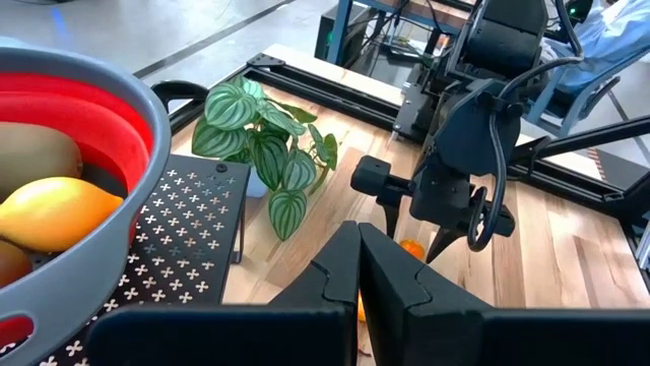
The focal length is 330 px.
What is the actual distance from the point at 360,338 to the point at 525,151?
434 millimetres

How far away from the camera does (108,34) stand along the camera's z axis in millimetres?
2361

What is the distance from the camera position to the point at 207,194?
0.854 feet

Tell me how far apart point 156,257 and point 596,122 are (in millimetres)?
3656

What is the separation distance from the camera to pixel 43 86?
8.60 inches

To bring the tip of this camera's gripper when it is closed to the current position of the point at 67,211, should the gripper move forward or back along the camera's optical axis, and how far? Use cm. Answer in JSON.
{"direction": "forward", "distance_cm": 6.9}

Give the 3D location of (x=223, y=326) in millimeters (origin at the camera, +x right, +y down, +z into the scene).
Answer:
(-11, 15, 34)

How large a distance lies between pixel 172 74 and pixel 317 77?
6.049ft

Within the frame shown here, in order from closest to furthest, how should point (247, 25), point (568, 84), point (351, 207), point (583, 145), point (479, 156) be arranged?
point (479, 156), point (351, 207), point (583, 145), point (568, 84), point (247, 25)

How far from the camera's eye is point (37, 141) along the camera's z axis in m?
0.198

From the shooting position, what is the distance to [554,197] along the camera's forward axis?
57.8 centimetres

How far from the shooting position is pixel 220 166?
28.4cm

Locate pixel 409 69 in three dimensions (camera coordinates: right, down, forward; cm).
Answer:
(62.2, -87.2, 246.3)

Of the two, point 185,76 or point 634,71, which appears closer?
point 185,76

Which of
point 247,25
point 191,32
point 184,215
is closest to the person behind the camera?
point 184,215

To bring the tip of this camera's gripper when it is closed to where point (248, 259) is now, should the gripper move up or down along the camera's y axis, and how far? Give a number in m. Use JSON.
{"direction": "down", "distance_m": 0.066}

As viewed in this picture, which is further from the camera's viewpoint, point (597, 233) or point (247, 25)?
point (247, 25)

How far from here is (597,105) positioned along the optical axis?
3127mm

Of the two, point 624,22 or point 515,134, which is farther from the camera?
point 624,22

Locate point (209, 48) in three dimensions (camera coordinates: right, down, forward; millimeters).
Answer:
(-899, -1053, 2507)

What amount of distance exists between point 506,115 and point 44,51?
0.327 metres

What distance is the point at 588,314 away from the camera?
0.035m

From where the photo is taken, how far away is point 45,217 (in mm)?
174

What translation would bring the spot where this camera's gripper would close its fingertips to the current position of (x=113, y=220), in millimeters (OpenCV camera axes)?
(-99, -5, 26)

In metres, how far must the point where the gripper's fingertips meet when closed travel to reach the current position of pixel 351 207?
0.360

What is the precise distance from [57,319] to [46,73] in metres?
0.189

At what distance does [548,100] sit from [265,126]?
1.660m
